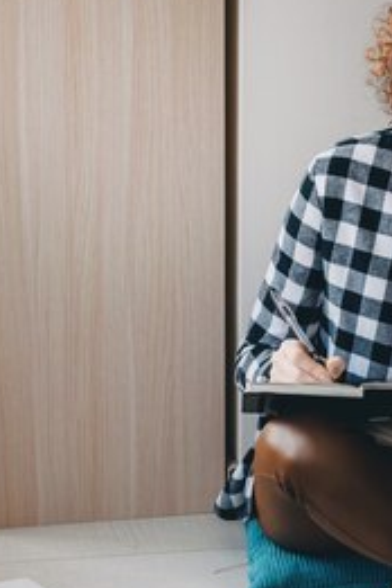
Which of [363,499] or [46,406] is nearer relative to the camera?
[363,499]

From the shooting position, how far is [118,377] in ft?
10.1

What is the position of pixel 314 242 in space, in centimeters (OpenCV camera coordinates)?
(18, -8, 274)

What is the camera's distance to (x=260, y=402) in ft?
8.25

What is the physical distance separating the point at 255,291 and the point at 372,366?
0.43 meters

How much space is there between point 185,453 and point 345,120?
65 centimetres

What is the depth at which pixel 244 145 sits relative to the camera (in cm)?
300

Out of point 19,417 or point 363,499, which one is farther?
point 19,417

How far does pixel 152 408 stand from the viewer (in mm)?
3092

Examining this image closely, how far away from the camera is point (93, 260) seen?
3.01 metres

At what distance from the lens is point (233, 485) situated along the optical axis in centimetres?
281

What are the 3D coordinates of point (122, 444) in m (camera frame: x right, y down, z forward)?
(-0.13, 0.27, 3.10)

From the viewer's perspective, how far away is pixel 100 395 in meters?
3.07

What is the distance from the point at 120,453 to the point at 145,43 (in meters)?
0.71

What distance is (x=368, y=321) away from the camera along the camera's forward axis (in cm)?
269

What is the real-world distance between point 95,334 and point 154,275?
0.14m

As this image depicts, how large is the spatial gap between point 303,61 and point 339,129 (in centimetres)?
13

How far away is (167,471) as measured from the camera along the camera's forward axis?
3.13m

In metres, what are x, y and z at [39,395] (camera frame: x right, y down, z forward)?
(-0.27, 0.17, 3.04)

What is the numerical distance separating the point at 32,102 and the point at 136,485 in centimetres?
70

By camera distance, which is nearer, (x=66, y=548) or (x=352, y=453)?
(x=352, y=453)
